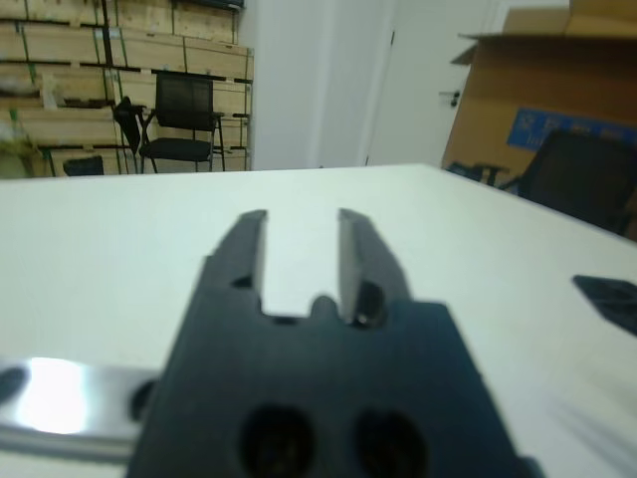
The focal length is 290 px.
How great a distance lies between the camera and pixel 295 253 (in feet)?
1.27

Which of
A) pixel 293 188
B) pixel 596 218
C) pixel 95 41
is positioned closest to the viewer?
pixel 293 188

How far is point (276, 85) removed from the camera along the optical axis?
9.335 ft

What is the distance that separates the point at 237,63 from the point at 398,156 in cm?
183.0

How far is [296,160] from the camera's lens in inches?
127.68

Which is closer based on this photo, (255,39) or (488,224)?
(488,224)

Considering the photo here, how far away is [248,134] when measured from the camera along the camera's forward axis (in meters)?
3.12

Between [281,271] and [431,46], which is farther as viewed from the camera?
[431,46]

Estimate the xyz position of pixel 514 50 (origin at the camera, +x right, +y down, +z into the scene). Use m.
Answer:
(1.352, -1.227, 1.849)

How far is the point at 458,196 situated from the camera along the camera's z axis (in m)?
0.71

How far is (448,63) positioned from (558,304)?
8.777 feet

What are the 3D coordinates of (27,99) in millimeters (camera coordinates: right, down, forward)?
(-2231, -1146, 2292)

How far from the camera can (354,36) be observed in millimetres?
2826

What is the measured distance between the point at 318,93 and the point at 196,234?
299.6 centimetres

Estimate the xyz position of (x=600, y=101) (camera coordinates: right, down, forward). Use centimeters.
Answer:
(158.2, -74.6, 149.7)

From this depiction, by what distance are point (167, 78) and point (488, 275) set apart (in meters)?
2.91

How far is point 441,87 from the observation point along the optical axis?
2.45 meters

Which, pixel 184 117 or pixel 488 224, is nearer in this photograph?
pixel 488 224

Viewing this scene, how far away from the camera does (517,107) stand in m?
1.89

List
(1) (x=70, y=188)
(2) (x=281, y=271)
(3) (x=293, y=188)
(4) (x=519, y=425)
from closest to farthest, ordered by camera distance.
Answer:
(4) (x=519, y=425) → (2) (x=281, y=271) → (1) (x=70, y=188) → (3) (x=293, y=188)

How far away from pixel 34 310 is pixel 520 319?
480 mm

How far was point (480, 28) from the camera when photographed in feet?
6.90

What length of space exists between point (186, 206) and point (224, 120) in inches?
112.89
